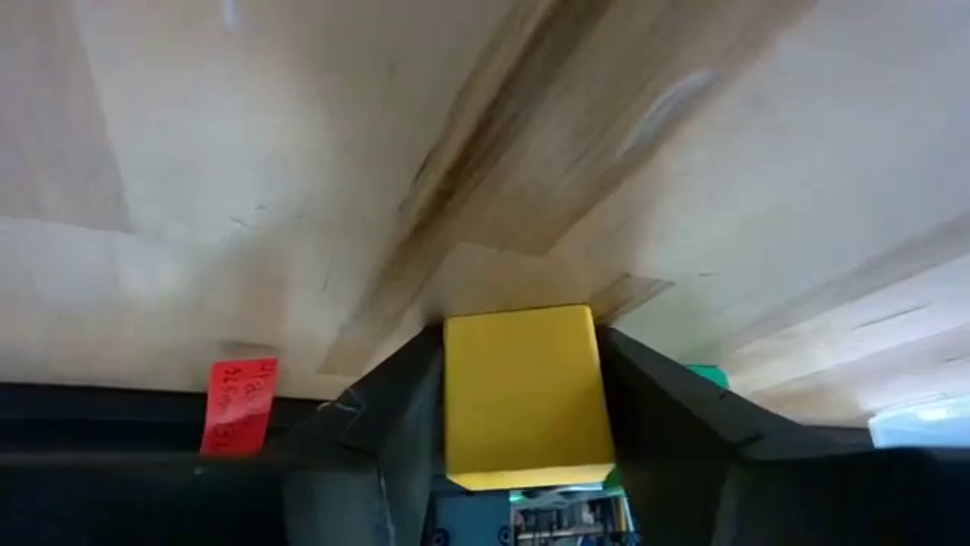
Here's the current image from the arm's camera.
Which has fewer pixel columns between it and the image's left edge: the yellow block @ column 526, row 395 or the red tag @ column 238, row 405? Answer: the red tag
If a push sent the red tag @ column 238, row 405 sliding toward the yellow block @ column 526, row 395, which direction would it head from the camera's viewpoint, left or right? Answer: right
